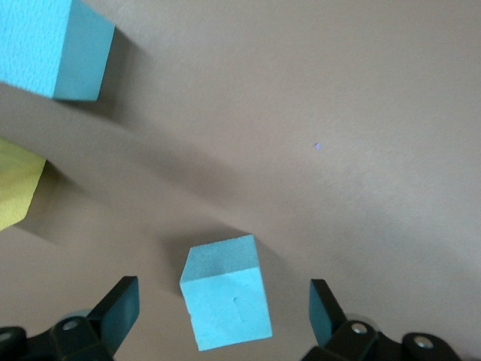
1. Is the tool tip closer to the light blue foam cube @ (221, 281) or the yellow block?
the light blue foam cube
